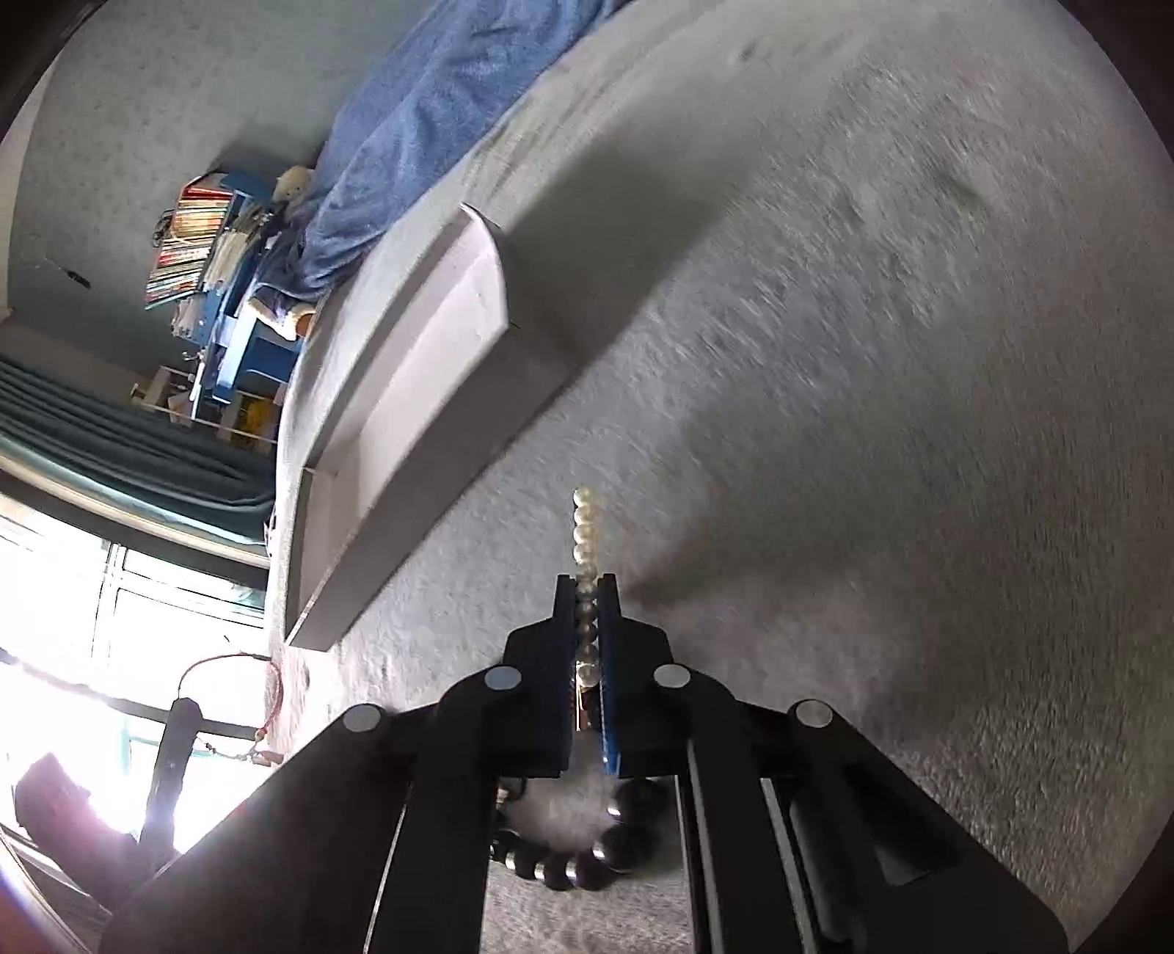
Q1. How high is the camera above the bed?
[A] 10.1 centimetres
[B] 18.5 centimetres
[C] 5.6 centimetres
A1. A

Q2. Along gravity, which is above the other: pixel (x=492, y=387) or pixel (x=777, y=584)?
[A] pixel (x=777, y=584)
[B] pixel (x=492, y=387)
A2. B

